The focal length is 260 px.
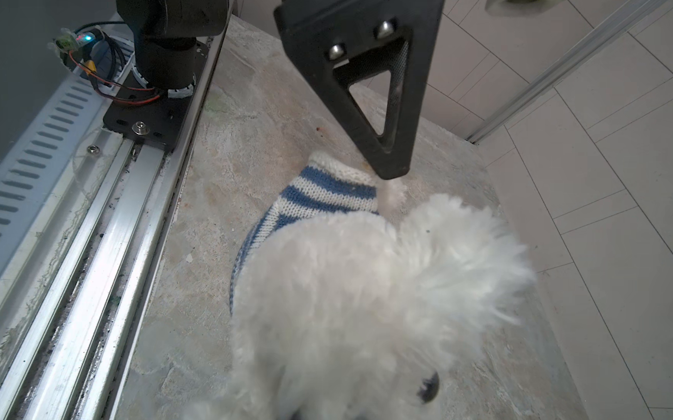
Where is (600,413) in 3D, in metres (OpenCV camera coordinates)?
(0.466, 0.336, 0.487)

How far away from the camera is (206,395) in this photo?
21.0cm

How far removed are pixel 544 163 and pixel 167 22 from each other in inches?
31.16

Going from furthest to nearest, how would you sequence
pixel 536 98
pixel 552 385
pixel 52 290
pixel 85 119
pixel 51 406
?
pixel 536 98, pixel 552 385, pixel 85 119, pixel 52 290, pixel 51 406

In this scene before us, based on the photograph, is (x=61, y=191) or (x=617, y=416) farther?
(x=617, y=416)

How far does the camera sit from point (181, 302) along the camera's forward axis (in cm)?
23.1

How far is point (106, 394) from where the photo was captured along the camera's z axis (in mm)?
178

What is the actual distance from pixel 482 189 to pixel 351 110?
0.671 m

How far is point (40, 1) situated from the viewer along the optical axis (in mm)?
293

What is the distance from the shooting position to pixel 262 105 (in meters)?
0.410

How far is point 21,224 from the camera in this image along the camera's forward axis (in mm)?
193

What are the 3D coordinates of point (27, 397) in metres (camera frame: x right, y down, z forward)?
(-0.214, 0.121, 0.156)

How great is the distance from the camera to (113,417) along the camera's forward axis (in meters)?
0.175

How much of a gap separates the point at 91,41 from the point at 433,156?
2.018 feet

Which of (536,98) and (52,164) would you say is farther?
(536,98)

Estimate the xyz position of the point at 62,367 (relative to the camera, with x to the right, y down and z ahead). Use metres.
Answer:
(-0.203, 0.109, 0.171)

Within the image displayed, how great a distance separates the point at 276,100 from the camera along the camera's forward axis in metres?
0.434

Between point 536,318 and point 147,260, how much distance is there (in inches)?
26.32

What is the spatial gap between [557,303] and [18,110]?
2.921 feet

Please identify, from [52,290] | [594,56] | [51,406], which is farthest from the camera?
[594,56]

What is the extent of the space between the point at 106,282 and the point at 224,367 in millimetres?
125

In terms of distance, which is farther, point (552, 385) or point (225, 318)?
point (552, 385)

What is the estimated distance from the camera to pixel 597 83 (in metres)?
0.632
